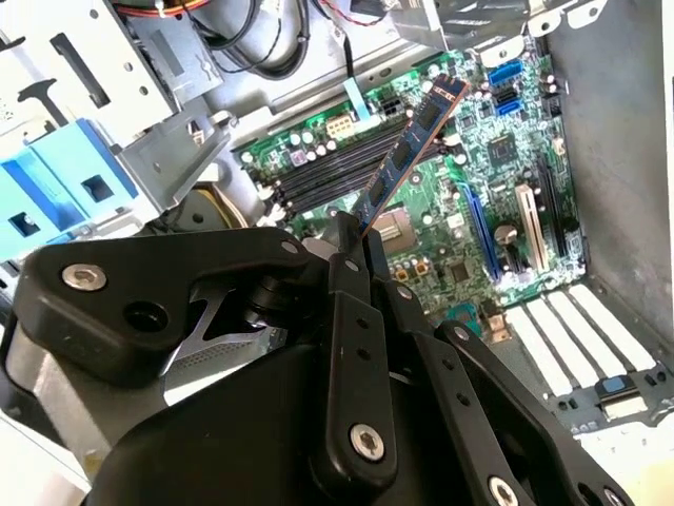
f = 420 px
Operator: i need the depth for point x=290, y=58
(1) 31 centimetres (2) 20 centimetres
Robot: 1
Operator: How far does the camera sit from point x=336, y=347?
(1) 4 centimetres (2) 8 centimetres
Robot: 2
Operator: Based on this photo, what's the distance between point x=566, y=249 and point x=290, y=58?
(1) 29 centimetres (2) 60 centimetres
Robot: 1
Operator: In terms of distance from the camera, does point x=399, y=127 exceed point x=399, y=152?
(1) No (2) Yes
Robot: 2
